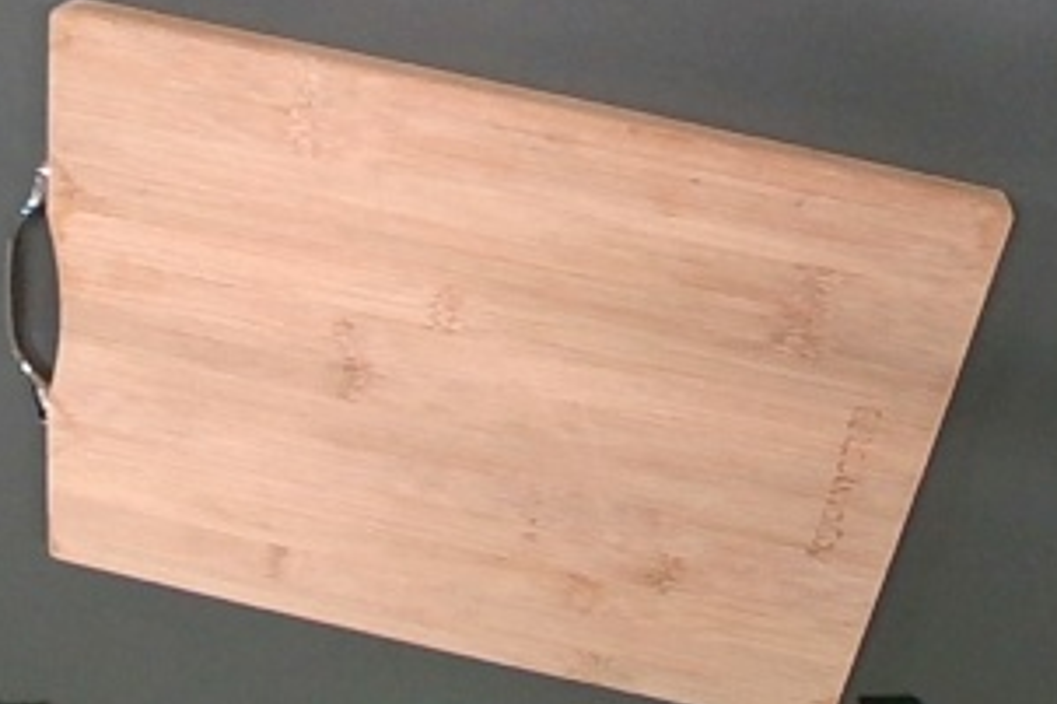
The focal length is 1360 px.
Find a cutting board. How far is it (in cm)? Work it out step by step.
Position in the image: (470, 366)
Opposite edges: (56, 276), (922, 465)
Apparent span = sqrt((922 - 56)^2 + (465 - 276)^2) = 886 px
Physical span: about 32.6 cm
Distance from the camera = focal length * physical span / apparent span = 1360 * 32.6 / 886 = 50.0 cm
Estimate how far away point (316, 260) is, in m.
0.487
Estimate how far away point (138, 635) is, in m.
0.592
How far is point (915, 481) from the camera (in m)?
0.494
